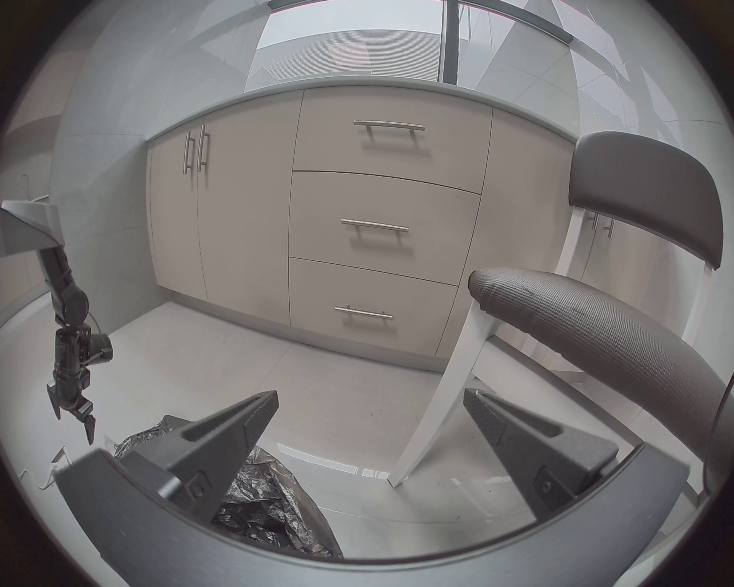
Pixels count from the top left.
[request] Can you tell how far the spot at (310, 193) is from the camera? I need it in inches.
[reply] Roughly 17.3 inches.
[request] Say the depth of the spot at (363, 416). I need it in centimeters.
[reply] Roughly 46.2 centimeters.
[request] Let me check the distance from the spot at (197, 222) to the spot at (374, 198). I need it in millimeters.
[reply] Roughly 598 millimeters.
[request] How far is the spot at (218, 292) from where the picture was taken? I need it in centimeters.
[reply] Roughly 60.6 centimeters.
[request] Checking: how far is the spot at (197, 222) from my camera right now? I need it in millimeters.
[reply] Roughly 516 millimeters.
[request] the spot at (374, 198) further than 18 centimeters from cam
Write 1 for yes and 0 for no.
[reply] 1
